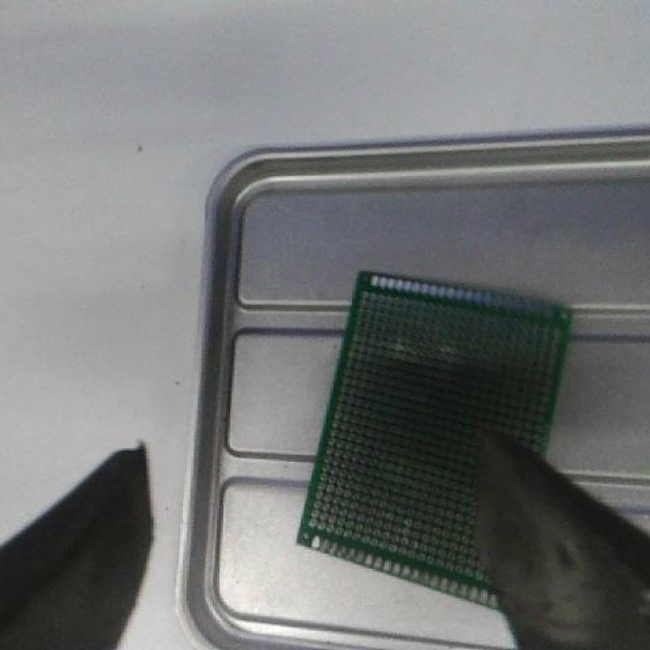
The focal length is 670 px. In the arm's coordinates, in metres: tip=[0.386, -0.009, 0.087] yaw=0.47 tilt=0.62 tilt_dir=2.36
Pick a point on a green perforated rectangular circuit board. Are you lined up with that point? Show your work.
Green perforated rectangular circuit board: pixel (440, 427)
Where the gripper would land if lowered straight down: (376, 481)
Gap right in the image ~ 0.019 m
Gap up in the image ~ 0.015 m
Image right, in the arm's axes = (cos(yaw), sin(yaw)) = (cos(0.47), sin(0.47)) = (0.892, 0.453)
Image up, in the arm's axes = (-sin(yaw), cos(yaw)) = (-0.453, 0.892)
Move = gap right * image right + gap up * image up = 0.019 * (0.892, 0.453) + 0.015 * (-0.453, 0.892) = (0.010, 0.022) m
Target = tip + move = (0.386, -0.009) + (0.010, 0.022) = (0.396, 0.013) m
Distance to move = sqrt(0.010**2 + 0.022**2) = 0.024 m
Lined up (within 0.02 m)? 0.024 >= 0.02, so no
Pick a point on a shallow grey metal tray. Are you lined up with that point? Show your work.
Shallow grey metal tray: pixel (226, 406)
Where the gripper would land if lowered straight down: (376, 481)
Gap right in the image ~ -0.045 m
Gap up in the image ~ 0.023 m
Image right, in the arm's axes = (cos(yaw), sin(yaw)) = (cos(0.47), sin(0.47)) = (0.892, 0.453)
Image up, in the arm's axes = (-sin(yaw), cos(yaw)) = (-0.453, 0.892)
Move = gap right * image right + gap up * image up = -0.045 * (0.892, 0.453) + 0.023 * (-0.453, 0.892) = (-0.051, 0.000) m
Target = tip + move = (0.386, -0.009) + (-0.051, 0.000) = (0.335, -0.009) m
Distance to move = sqrt((-0.051)**2 + 0.000**2) = 0.051 m
Lined up (within 0.02 m)? 0.051 >= 0.02, so no
